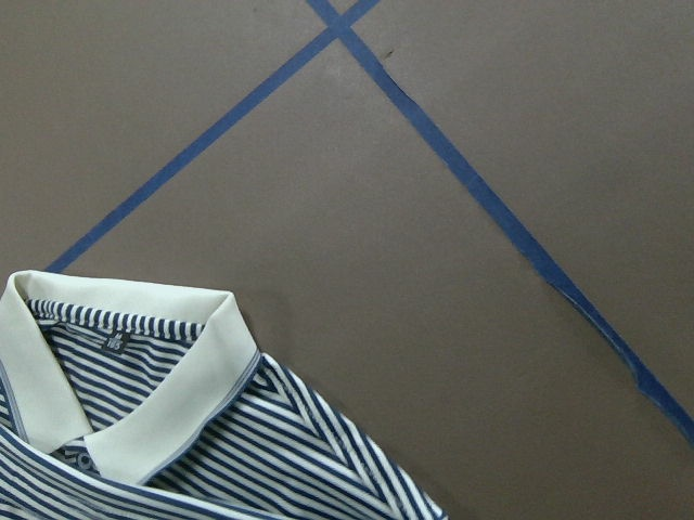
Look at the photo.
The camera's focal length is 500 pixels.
- 3D dist point (257,389) to point (664,160): 23.8 cm
- 3D dist point (222,34) to point (385,101): 12.6 cm
- 3D dist point (98,482) to point (339,194): 20.3 cm
